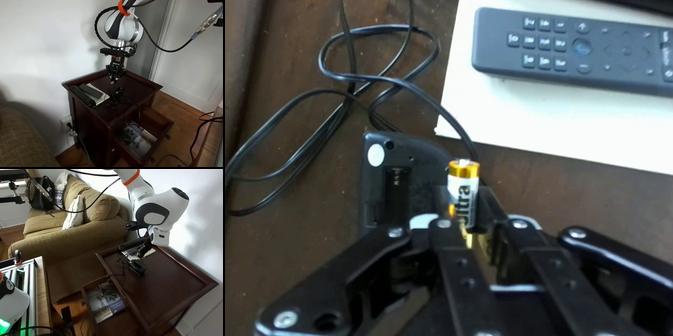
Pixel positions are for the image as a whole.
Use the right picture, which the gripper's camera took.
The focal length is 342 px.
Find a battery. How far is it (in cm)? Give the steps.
Pixel: (463, 189)
Endpoints: (461, 219), (464, 158)
Size in the image = √((464 − 461)² + (219 − 158)²) = 61 px
Real size ≈ 2.8 cm
Distance = focal length × real size / size in the image = 342 × 2.8 / 61 = 15.7 cm
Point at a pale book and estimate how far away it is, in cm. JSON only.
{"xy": [564, 121], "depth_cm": 23.6}
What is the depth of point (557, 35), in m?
0.208
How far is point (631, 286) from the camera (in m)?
0.102
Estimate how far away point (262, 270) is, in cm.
25.7
